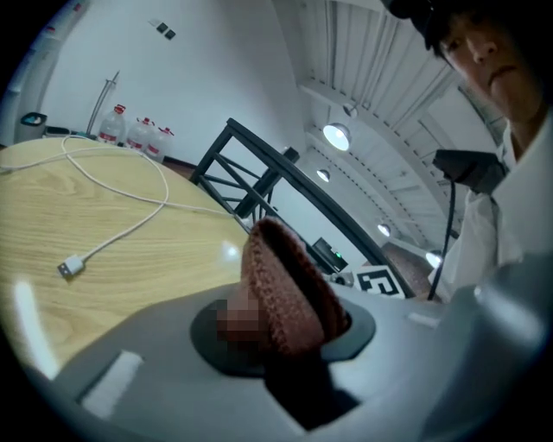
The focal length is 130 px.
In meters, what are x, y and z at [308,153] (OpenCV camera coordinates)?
(1.077, -2.156, 4.206)

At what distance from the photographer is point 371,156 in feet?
8.961

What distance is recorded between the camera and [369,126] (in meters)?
1.752

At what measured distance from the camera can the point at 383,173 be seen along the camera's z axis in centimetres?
282.6

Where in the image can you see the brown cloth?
(281,286)

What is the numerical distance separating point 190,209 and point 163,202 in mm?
61

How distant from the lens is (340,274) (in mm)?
187

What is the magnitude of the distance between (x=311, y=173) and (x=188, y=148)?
3.602 m

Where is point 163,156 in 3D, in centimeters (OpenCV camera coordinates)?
(-157.3, -81.4, 137.4)

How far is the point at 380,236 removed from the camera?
3859 mm

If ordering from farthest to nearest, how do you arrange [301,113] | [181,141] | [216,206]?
1. [301,113]
2. [181,141]
3. [216,206]

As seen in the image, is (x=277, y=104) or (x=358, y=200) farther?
(x=358, y=200)

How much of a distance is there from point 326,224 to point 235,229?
12.301ft

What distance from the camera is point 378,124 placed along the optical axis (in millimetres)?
1706

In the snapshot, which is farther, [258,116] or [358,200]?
[358,200]

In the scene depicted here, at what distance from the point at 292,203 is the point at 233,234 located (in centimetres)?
365.1

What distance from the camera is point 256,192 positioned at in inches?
25.29

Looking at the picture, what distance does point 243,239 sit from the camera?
0.329m
